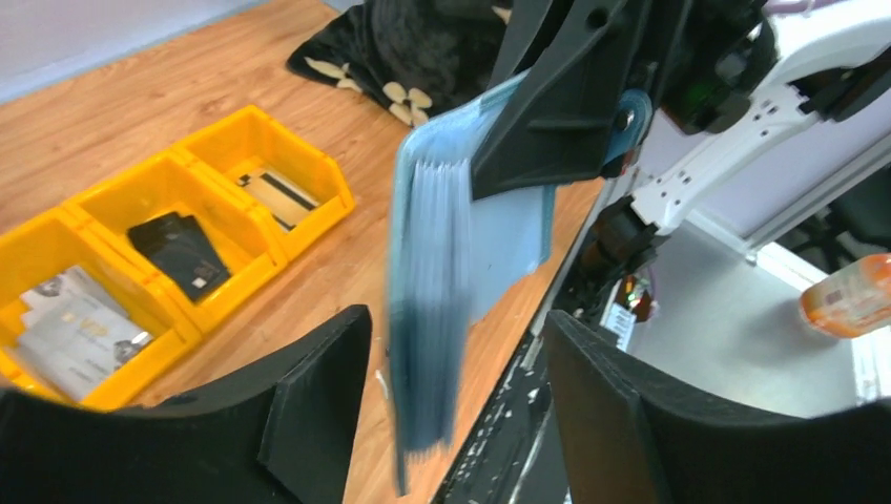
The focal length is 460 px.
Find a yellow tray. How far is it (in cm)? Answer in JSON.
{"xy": [246, 142], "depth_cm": 59.3}
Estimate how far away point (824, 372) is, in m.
0.722
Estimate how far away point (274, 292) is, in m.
0.530
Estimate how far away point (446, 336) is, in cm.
13.7
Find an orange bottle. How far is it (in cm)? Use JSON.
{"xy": [846, 303], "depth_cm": 71.4}
